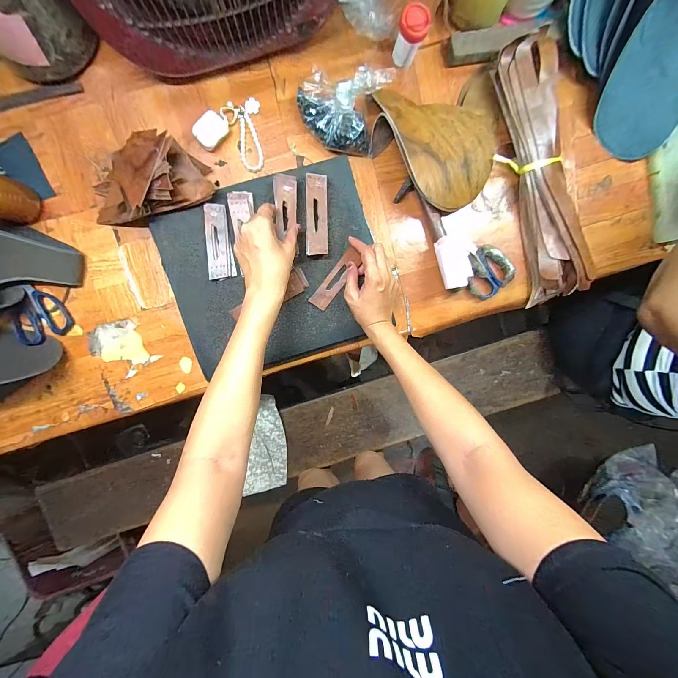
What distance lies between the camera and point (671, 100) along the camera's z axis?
19.90 inches

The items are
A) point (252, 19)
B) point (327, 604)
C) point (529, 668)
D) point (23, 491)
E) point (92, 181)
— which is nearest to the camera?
point (529, 668)

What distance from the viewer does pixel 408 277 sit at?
0.54 meters

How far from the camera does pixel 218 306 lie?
0.49 metres

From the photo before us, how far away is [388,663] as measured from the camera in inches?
6.73

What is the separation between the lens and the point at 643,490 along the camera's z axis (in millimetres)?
1205

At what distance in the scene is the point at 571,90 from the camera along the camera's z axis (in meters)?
0.52

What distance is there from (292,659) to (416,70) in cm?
74.2

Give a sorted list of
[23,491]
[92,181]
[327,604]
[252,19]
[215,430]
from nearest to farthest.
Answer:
1. [327,604]
2. [215,430]
3. [252,19]
4. [92,181]
5. [23,491]

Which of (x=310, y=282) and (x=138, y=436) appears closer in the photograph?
(x=310, y=282)

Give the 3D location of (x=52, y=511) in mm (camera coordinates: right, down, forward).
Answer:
(-784, 472, 823)

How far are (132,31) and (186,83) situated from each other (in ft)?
0.29

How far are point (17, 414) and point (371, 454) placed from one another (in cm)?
73.5

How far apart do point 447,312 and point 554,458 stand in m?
1.24

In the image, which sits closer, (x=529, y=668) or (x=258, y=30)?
(x=529, y=668)

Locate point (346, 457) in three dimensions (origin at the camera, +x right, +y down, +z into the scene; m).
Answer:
(0.021, 0.334, 0.848)

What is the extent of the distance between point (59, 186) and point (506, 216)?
75.0 cm

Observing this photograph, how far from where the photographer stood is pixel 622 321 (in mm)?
637

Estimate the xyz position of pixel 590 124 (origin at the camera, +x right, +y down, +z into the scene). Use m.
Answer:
(0.441, -0.378, 0.528)

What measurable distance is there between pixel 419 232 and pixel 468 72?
0.924ft

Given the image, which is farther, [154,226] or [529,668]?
[154,226]

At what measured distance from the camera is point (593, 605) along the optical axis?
189mm

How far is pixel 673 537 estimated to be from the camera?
1.15 metres
